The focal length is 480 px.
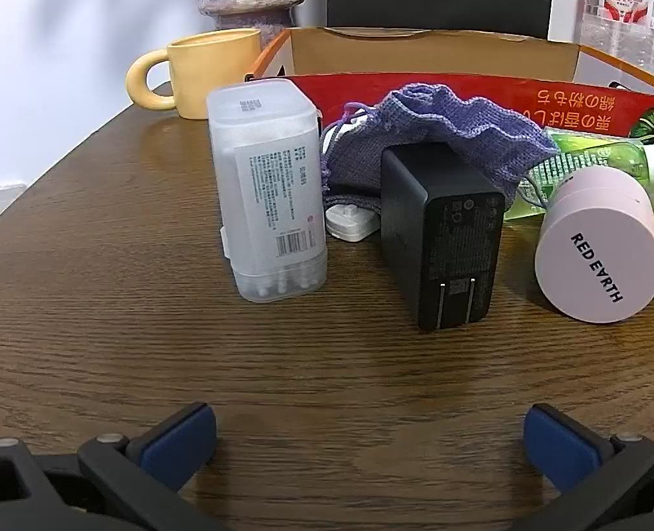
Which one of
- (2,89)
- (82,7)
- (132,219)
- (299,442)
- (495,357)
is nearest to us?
(299,442)

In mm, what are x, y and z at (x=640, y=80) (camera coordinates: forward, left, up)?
(351, -281, 177)

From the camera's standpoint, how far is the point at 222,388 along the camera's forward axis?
17.3cm

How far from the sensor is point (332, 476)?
0.461 ft

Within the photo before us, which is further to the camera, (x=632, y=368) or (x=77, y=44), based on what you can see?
(x=77, y=44)

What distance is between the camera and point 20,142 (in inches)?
28.49

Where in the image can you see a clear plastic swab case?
(268, 200)

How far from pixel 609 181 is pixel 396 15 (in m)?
0.40

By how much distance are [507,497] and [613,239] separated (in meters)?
0.11

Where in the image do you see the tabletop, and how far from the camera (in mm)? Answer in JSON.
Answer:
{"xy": [88, 310], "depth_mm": 215}

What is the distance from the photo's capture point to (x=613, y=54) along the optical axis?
1.776 feet

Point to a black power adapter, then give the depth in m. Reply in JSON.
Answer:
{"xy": [443, 239], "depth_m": 0.167}

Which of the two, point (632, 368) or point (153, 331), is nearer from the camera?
point (632, 368)

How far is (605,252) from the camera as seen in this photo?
16.8 cm

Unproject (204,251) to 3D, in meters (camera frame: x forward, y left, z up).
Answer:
(0.251, 0.065, 0.008)

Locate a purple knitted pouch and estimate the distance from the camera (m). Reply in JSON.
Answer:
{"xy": [443, 129], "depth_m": 0.183}

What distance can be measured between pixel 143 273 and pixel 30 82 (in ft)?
2.19

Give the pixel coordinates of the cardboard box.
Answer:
(507, 97)

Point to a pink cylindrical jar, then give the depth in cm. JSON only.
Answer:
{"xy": [601, 245], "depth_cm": 16.8}

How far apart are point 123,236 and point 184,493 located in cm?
17.8

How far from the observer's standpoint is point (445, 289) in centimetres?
18.0

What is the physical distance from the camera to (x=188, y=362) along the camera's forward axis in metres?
0.18

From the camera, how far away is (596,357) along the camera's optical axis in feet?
0.56
